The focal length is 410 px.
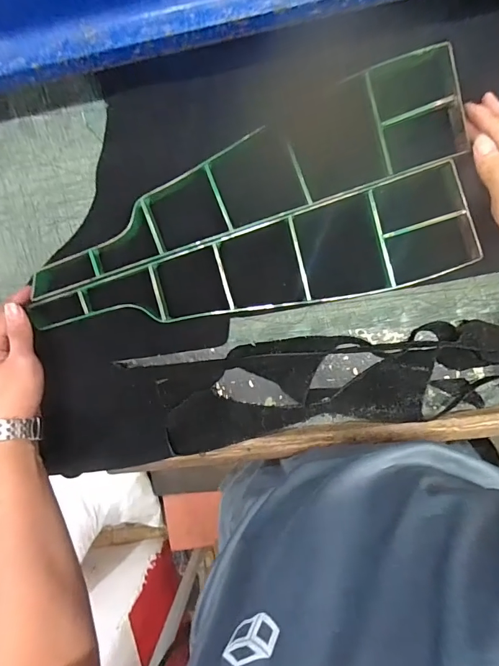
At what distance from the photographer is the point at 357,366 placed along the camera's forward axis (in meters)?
0.488

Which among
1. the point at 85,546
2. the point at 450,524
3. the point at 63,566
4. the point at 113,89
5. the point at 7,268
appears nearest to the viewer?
the point at 450,524

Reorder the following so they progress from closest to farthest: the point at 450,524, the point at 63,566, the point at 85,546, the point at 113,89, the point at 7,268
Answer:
the point at 450,524 < the point at 63,566 < the point at 113,89 < the point at 7,268 < the point at 85,546

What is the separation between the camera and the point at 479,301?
44.5 cm

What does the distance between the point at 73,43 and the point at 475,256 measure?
1.380 feet

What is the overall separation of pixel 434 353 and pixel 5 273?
51.7 cm

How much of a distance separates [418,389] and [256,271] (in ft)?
0.768

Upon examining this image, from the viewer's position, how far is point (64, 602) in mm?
355

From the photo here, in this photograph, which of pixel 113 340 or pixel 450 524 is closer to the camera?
pixel 450 524

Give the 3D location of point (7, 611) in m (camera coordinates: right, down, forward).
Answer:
(-0.200, 0.229, 0.335)

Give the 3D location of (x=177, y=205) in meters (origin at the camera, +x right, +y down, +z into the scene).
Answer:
(-0.082, -0.145, 0.464)

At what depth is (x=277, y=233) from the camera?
445mm

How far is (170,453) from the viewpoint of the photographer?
0.481 m

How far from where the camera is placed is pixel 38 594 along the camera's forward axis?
0.347 metres

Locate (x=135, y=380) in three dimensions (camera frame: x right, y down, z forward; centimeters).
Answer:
(-14.2, 5.9, 50.7)

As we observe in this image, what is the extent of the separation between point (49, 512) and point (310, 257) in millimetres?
428

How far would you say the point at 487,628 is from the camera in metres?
0.176

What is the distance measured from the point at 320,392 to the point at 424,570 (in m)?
0.275

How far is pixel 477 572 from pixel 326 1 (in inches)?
16.06

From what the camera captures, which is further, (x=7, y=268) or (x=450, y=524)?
(x=7, y=268)

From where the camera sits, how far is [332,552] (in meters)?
0.252

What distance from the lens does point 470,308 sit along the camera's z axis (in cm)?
44.7

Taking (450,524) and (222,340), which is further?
(222,340)
